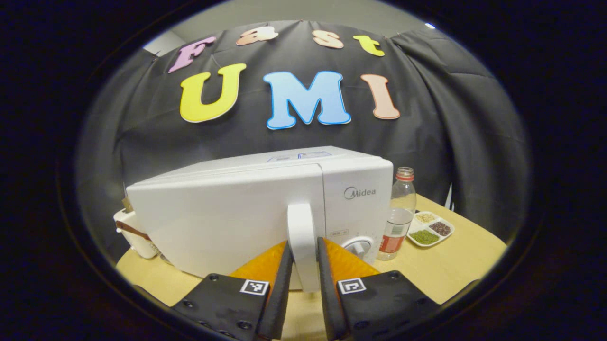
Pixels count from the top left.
The camera sees point [222, 124] at a depth of 56cm.
Looking through the camera, point [329, 142] is about 64cm away.
Measured in 3D, the distance from point [287, 146] to point [426, 123] is 79cm.
Seen from the camera, point [197, 92] lies at a depth of 50cm.
